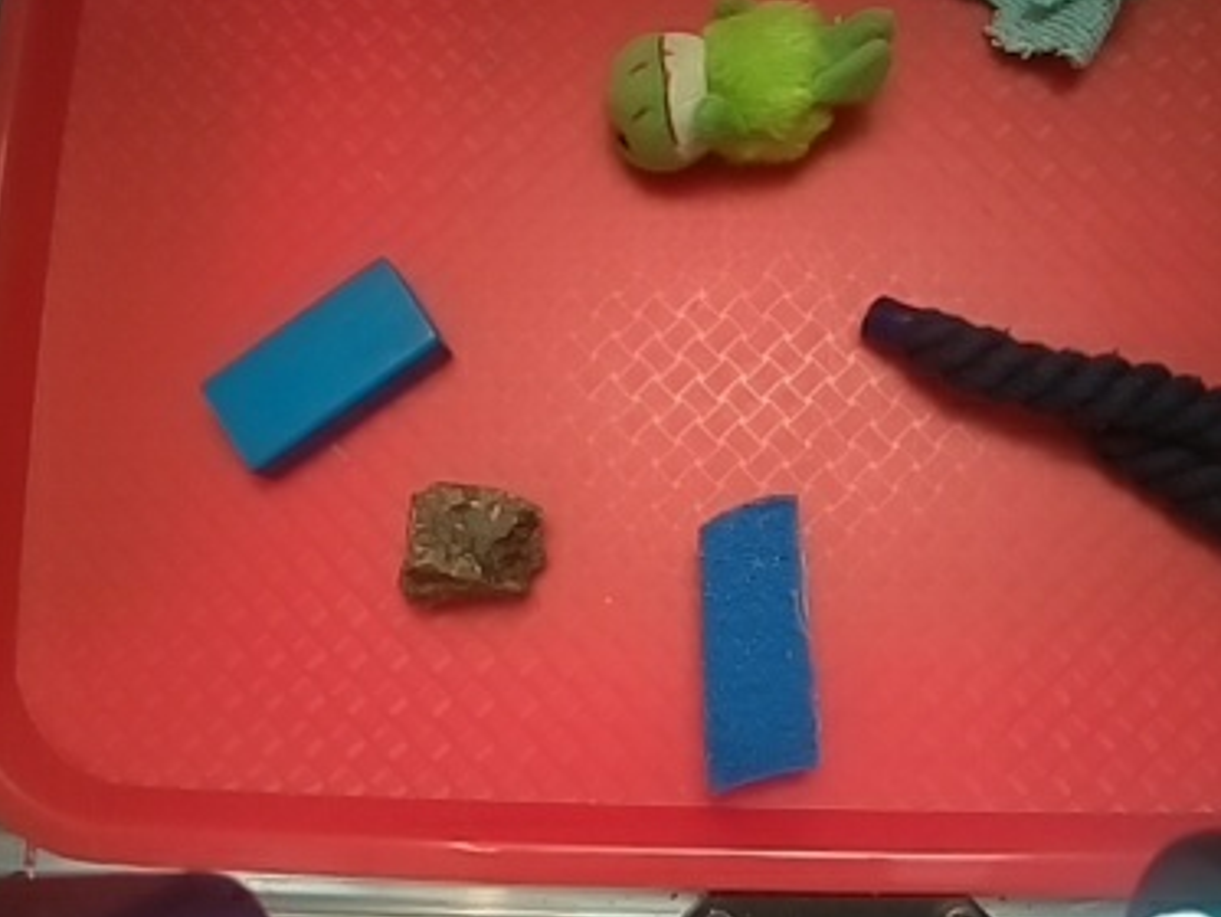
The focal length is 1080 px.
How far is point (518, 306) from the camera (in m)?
0.319
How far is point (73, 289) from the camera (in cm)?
32.1
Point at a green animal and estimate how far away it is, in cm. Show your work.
Position in the image: (747, 90)
Edges: (611, 86), (889, 65)
Span in the image = sqrt((889 - 611)**2 + (86 - 65)**2) = 279 px
Real span ~ 7.8 cm
Distance from the camera = focal length * real span / span in the image = 1080 * 7.8 / 279 = 30.2 cm
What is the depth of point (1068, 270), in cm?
31.7
